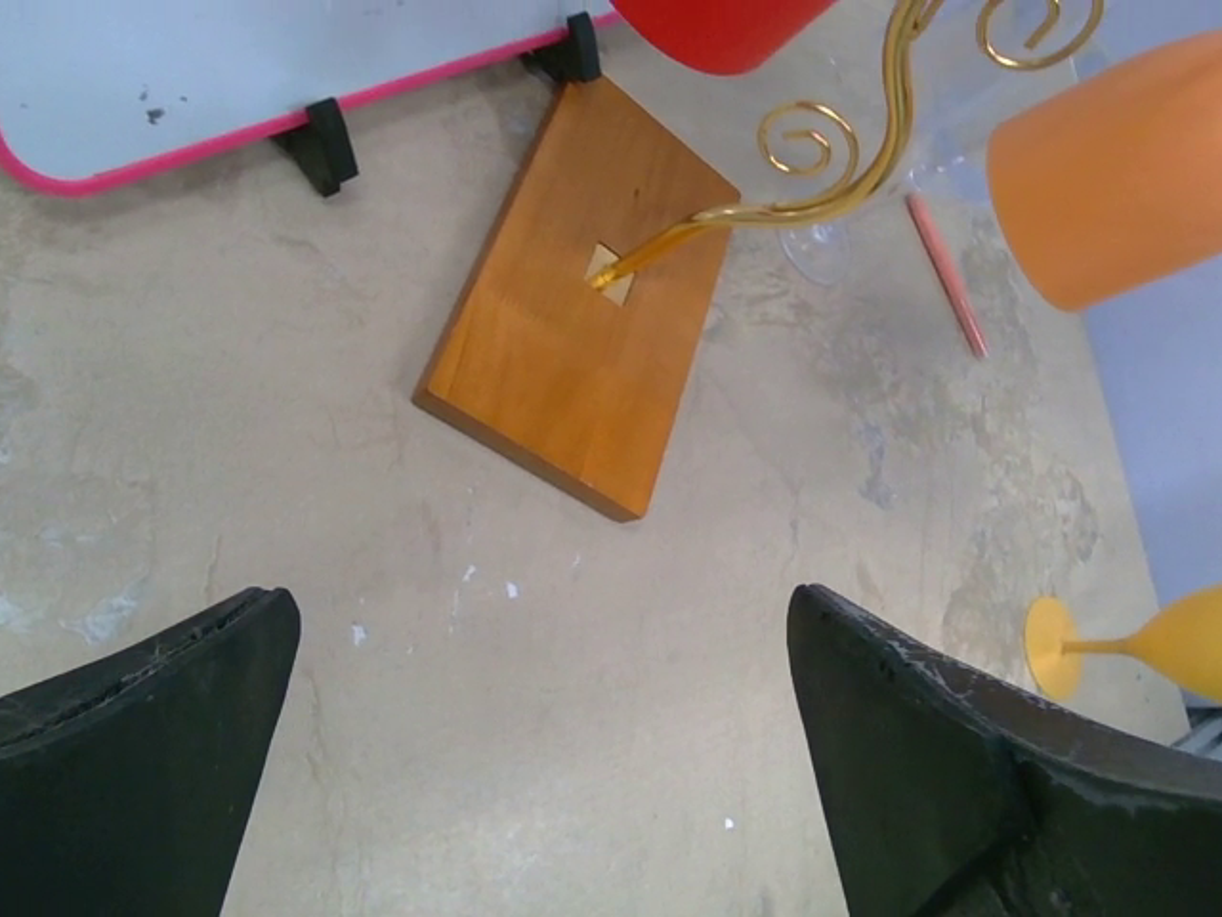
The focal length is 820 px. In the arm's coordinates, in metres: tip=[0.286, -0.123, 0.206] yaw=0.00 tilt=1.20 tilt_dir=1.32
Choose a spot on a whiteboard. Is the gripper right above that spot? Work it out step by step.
Whiteboard: at (111, 86)
Spot straight below the gripper: (278, 661)
Gap right in the image ≈ -0.087 m
Gap up in the image ≈ 0.177 m
Image right, in the arm's axes = (cos(yaw), sin(yaw)) = (cos(0.00), sin(0.00)) = (1.000, 0.000)
Image up, in the arm's axes = (-sin(yaw), cos(yaw)) = (0.000, 1.000)
Move = gap right × image right + gap up × image up = -0.087 × (1.000, 0.000) + 0.177 × (0.000, 1.000) = (-0.087, 0.177) m
New position = tip + move = (0.286, -0.123) + (-0.087, 0.177) = (0.199, 0.054) m
Distance to move = √((-0.087)² + 0.177²) = 0.197 m
Lined up (within 0.02 m)? 0.197 ≥ 0.02, so no
